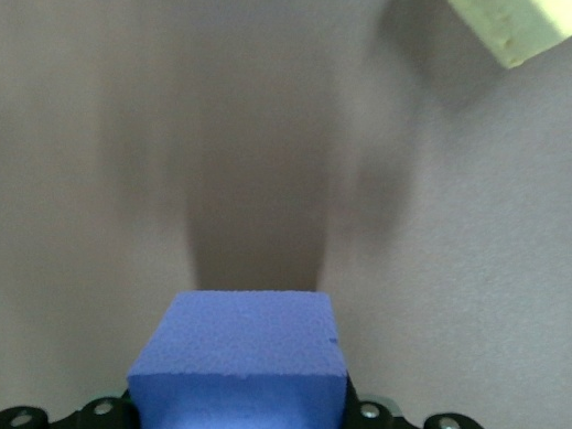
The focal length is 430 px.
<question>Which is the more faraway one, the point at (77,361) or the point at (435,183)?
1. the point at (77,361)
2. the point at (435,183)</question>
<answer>1</answer>
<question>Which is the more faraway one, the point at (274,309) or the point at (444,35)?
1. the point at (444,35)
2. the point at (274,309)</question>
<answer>1</answer>
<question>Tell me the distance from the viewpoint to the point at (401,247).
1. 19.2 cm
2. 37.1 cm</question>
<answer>1</answer>
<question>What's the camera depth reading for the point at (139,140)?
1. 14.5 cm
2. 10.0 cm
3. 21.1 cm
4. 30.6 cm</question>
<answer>3</answer>
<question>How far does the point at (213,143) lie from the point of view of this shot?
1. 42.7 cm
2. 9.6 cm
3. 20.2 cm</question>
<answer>3</answer>
